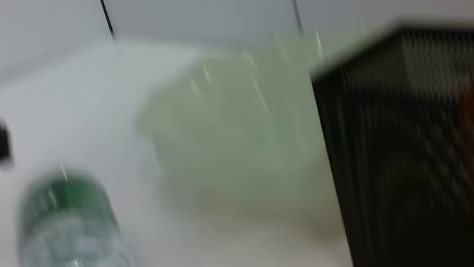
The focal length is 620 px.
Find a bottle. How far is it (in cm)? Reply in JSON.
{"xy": [75, 263], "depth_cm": 30.3}
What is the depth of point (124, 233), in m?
0.416
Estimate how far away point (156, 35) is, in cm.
88.0
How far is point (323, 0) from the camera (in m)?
0.604
